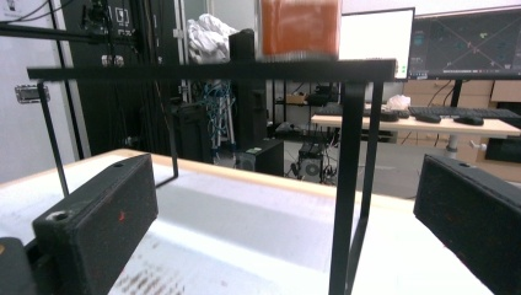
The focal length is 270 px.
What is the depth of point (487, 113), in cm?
120.8
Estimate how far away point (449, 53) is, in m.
1.303
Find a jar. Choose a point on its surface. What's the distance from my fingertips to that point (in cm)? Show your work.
Where the fingertips would meet: at (281, 162), depth ≈ 11.2 cm
Jar: at (299, 27), depth ≈ 17.9 cm
Forward = object depth − fingertip depth = 17.9 − 11.2 = 6.7 cm
Right of the fingertips ≈ 1.7 cm
Down from the fingertips ≈ -8.7 cm
Total distance = √(forward² + right² + down²) = √(6.7² + 1.7² + (-8.7)²) = 11.1 cm
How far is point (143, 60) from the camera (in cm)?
133.6
